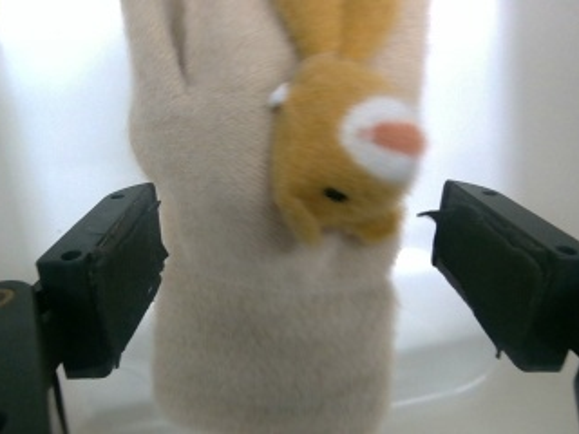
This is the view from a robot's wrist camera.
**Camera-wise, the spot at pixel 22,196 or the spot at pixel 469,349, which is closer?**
the spot at pixel 22,196

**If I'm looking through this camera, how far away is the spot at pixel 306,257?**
about 4.2 inches

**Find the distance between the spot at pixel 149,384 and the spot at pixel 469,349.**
about 5.3 inches

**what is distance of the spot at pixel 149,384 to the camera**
about 6.0 inches

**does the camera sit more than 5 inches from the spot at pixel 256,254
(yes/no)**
no

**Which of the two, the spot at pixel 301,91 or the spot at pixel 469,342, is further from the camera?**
the spot at pixel 469,342

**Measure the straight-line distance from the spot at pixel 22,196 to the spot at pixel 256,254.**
about 3.7 inches

